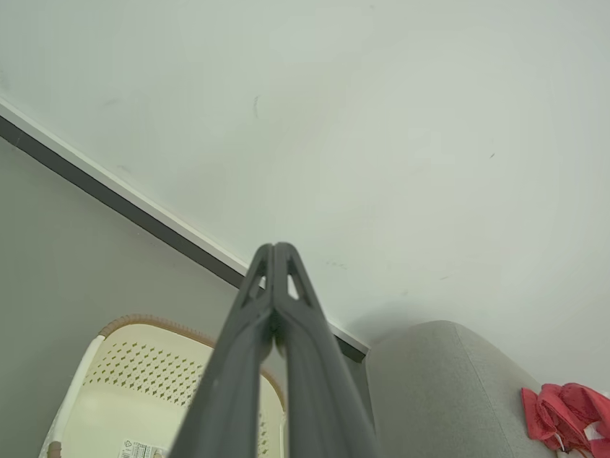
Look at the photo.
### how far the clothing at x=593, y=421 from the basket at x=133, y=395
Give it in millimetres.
Just about 700mm.

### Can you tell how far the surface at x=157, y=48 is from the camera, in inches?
It's 21.2in away.

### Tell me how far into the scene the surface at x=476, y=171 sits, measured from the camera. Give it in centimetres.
Roughly 69.3cm.

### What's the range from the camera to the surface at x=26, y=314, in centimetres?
It's about 43.5cm away.

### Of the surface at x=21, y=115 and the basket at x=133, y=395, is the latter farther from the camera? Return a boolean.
False

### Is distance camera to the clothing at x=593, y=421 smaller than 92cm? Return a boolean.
True

